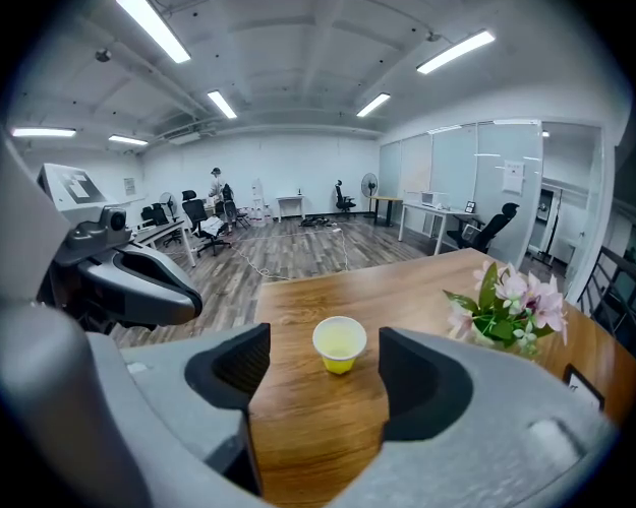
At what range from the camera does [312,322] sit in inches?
12.47

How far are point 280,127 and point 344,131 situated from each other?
2.046m

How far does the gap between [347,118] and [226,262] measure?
17.162 ft

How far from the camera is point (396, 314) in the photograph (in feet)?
1.040

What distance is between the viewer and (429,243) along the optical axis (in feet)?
8.961

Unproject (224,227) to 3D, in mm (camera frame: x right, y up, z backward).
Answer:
(-1818, 516, -2697)

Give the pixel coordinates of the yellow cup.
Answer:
(338, 344)

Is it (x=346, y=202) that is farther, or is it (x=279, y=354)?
(x=346, y=202)

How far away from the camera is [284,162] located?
4.229m

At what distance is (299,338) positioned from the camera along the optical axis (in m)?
0.280

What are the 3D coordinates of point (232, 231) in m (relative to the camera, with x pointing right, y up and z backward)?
(-2.398, 0.633, -3.969)

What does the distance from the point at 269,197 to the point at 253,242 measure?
2110 mm

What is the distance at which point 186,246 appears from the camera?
6.321 feet

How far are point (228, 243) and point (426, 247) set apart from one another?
3.916m

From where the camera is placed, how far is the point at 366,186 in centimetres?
479.6

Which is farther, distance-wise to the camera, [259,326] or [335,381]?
[335,381]

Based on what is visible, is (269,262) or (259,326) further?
(269,262)

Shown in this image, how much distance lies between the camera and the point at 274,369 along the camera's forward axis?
22.1 centimetres
